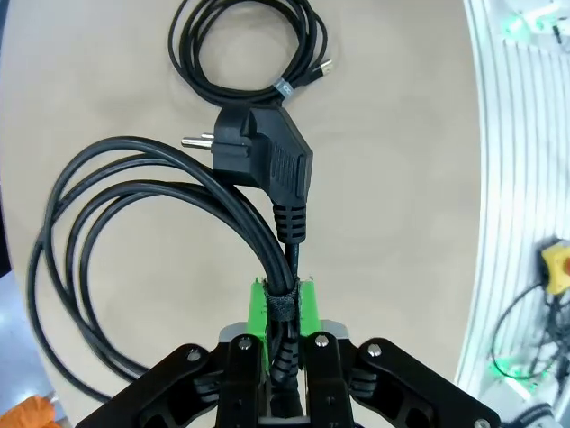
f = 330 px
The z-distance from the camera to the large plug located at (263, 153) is 12 centimeters.
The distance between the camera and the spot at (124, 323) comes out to 34 centimeters.
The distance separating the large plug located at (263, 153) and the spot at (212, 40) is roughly 23 centimeters.
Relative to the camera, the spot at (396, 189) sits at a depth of 31 centimeters.
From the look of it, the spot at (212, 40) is 29 centimeters from the camera.
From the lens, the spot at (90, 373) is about 36 centimeters away.
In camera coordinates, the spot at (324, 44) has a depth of 28 centimeters.
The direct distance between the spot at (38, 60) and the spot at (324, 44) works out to 34 centimeters.
